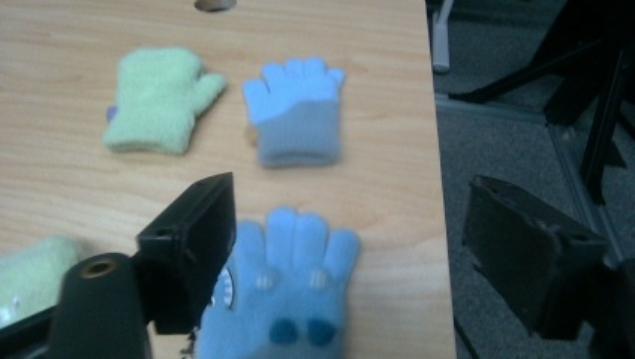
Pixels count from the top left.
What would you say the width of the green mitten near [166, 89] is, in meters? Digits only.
0.068
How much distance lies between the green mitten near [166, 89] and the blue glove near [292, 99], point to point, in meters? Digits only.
0.098
